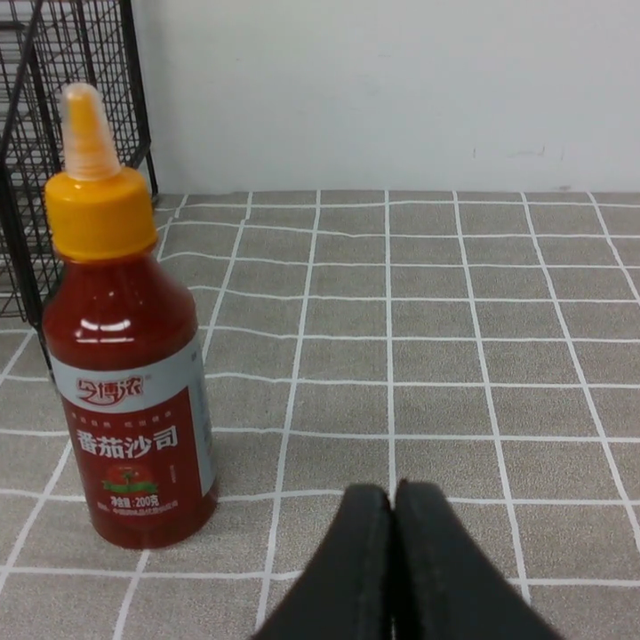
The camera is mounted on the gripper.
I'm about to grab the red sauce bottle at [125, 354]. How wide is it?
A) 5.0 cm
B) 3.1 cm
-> A)
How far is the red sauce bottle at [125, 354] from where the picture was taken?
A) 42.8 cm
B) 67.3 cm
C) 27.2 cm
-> C)
